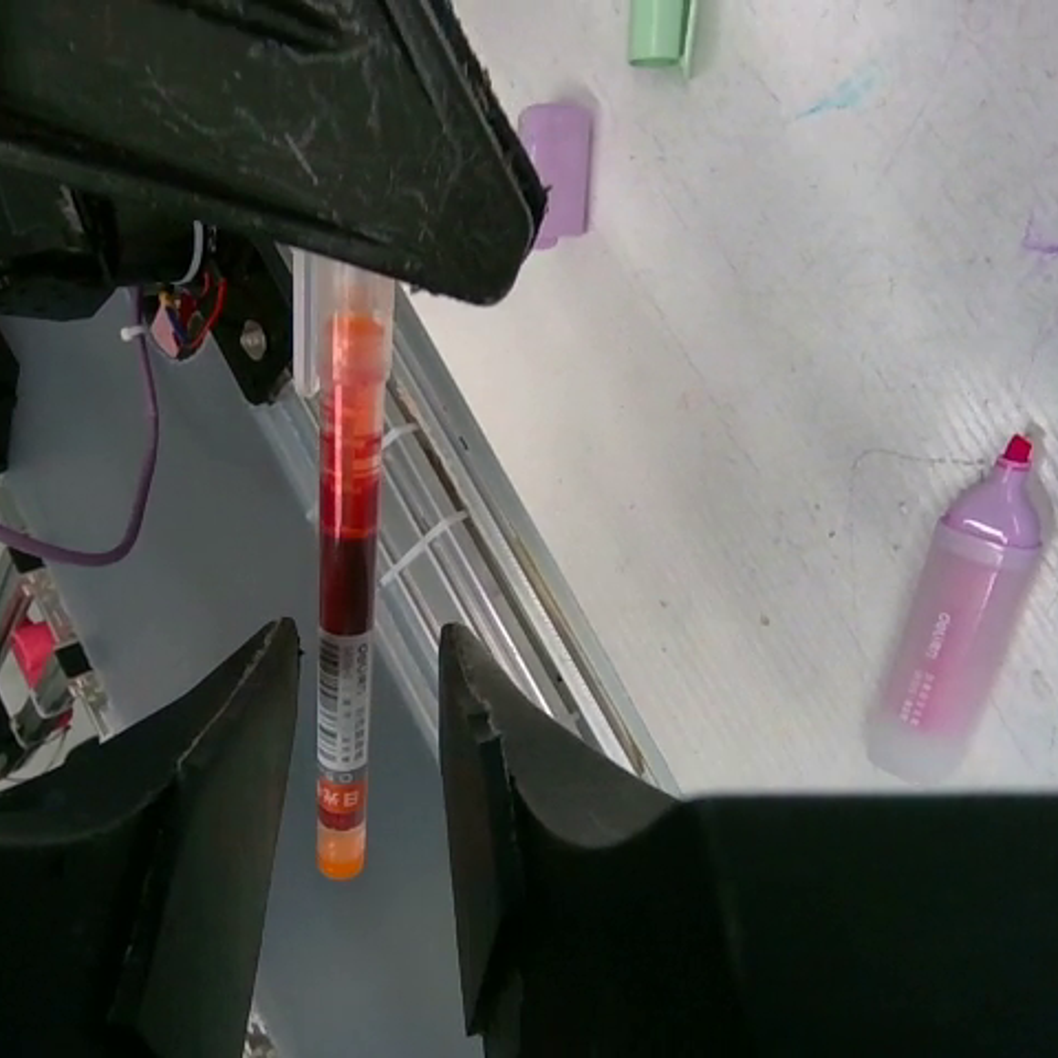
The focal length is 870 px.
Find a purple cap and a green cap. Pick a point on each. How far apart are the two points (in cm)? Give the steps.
Purple cap: pixel (558, 131), depth ≈ 27.2 cm
Green cap: pixel (651, 45), depth ≈ 23.4 cm
Difference across the image ≈ 2.0 cm
Depth difference = 27.2 - 23.4 = 3.8 cm
Distance = √(difference across the image² + depth difference²) = √(2.0² + 3.8²) = 4.3 cm
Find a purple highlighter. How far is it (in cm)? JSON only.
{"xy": [984, 560], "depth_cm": 21.6}
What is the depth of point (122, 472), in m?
0.62
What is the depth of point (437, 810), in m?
0.45
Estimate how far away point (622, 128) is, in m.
0.27
